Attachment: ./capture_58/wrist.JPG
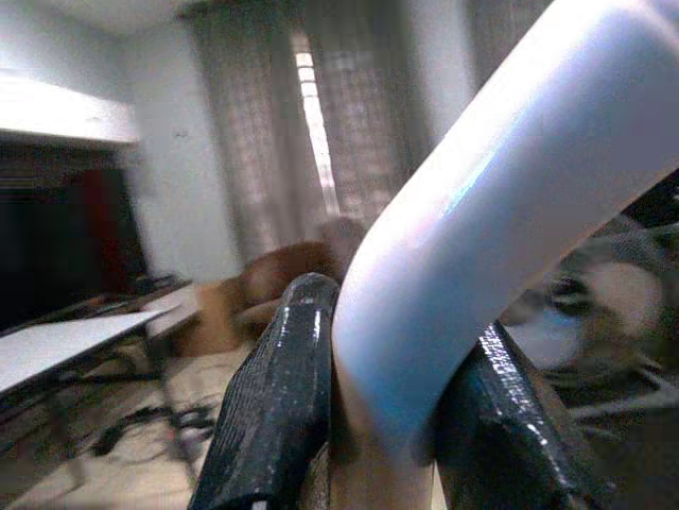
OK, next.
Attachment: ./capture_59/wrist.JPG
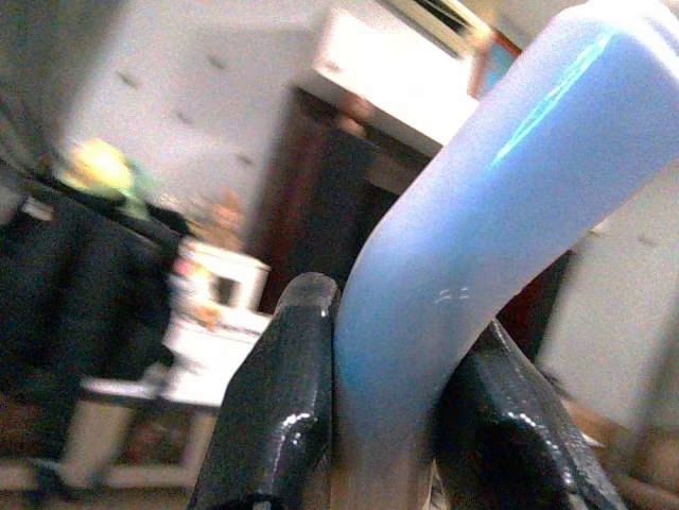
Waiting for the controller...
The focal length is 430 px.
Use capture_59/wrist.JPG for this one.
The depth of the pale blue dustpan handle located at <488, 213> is 5.8 cm.
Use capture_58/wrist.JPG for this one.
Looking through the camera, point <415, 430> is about 6.6 cm away.
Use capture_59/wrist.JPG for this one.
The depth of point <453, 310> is 6.0 cm.
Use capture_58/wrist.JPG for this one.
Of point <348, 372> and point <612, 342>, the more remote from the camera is point <612, 342>.
